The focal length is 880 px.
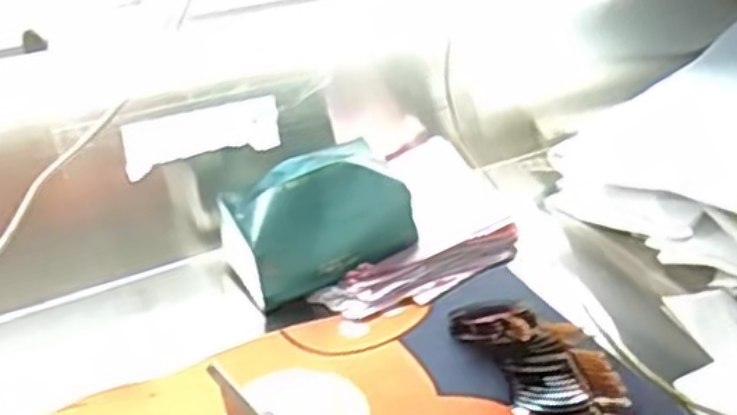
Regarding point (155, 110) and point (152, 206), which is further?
point (152, 206)

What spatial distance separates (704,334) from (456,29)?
395mm

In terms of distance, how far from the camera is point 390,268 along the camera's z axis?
0.723m

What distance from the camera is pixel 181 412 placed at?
61.6cm

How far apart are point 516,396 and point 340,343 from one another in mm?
143

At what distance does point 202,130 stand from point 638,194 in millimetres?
382

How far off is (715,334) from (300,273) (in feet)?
1.085

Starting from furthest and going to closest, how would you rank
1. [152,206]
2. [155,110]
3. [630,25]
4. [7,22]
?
[630,25] > [152,206] > [155,110] > [7,22]

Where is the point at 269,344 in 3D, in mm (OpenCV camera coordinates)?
(-74, 103, 665)

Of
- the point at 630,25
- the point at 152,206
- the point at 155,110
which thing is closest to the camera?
the point at 155,110

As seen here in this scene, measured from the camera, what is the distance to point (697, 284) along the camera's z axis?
75.2cm

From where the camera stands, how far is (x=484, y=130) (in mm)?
961

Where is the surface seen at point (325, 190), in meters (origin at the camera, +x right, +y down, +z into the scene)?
(-0.034, -0.014, 0.705)

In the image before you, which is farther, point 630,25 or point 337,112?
point 630,25

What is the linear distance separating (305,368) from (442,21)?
40.1 cm

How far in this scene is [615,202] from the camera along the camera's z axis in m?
0.799

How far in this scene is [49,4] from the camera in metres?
0.623

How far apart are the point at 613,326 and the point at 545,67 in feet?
0.949

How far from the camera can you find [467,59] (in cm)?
92.1

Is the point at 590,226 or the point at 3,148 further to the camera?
the point at 590,226

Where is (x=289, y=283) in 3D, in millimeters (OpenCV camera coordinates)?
(-62, 59, 692)

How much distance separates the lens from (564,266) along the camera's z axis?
868 mm

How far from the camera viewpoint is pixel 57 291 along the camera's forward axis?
75.3 centimetres
